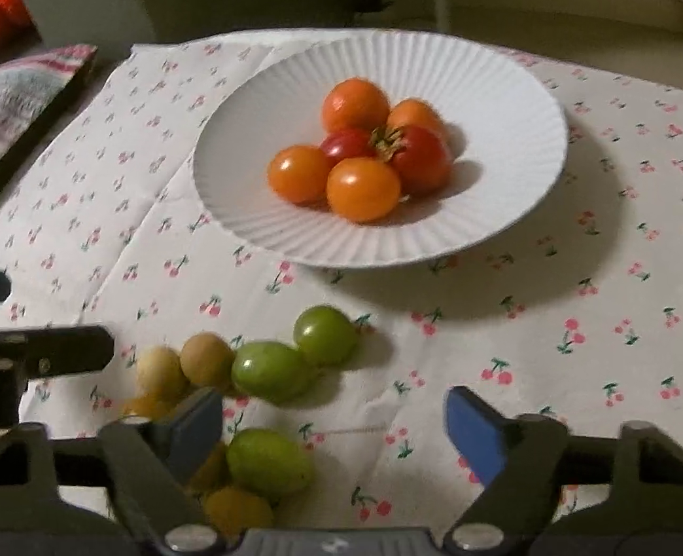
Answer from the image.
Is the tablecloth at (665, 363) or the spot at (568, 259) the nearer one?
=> It looks like the tablecloth at (665, 363) is nearer.
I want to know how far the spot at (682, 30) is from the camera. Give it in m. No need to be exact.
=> Around 0.97 metres.
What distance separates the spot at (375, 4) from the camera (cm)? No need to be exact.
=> The camera is 113 centimetres from the spot at (375, 4).
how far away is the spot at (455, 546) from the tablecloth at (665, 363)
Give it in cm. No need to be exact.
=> About 19 centimetres, straight-line.
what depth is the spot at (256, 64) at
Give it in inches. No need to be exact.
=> Roughly 16 inches from the viewpoint.
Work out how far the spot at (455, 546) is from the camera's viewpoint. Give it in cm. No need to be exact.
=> Somewhere near 6 centimetres.
